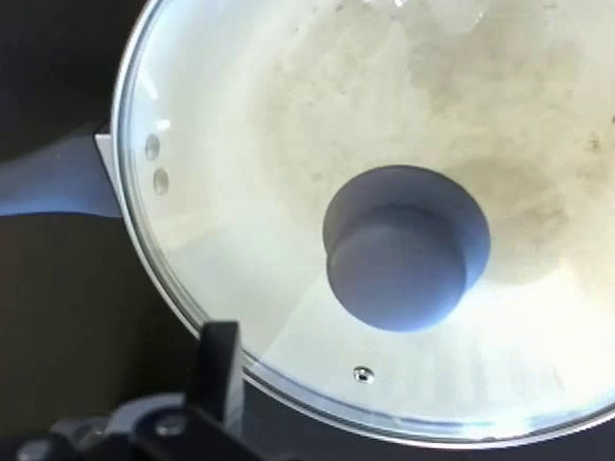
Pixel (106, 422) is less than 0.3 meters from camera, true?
no
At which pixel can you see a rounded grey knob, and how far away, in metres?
(403, 247), 0.28 meters
